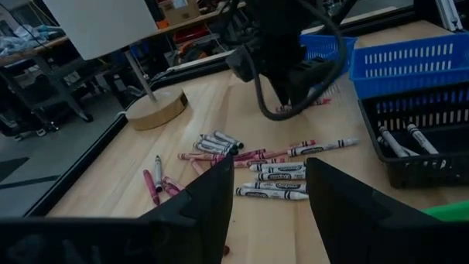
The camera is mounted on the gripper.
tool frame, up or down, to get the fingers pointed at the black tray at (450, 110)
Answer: down
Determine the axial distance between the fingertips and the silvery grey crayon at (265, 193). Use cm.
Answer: 14.5 centimetres
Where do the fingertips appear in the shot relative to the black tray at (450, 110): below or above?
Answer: below
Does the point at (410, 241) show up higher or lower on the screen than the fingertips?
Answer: lower
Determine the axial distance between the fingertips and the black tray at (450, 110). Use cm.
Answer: 17.7 centimetres
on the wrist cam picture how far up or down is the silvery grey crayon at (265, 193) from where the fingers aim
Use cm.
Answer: down: 11.4 centimetres
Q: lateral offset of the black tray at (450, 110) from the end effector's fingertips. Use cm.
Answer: right: 21.9 centimetres
